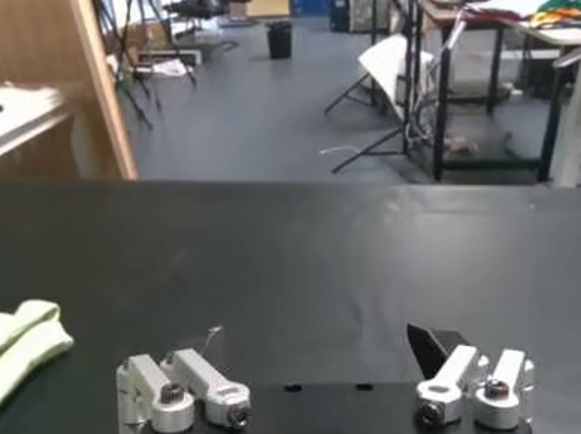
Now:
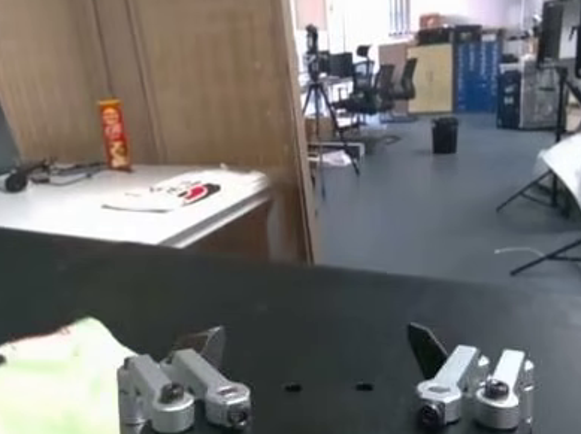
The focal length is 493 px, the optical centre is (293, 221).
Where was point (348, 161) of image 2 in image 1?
[184, 71]
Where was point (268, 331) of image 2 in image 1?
[24, 247]
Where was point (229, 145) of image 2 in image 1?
[20, 59]
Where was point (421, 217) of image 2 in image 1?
[256, 124]
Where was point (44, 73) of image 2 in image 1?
out of view
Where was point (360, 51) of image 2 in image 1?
out of view
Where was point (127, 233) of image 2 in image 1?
out of view
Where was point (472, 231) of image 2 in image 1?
[302, 135]
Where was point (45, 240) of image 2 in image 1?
out of view
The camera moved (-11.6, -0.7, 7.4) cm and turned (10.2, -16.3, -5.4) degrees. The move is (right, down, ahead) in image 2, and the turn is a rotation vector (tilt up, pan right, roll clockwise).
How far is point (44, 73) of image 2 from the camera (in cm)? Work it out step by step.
Match in image 1: out of view, so can't triangulate
Depth by eye ≈ 185.5 cm
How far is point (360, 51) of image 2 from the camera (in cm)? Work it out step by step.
Match in image 1: out of view, so can't triangulate
Depth by eye ≈ 657.5 cm
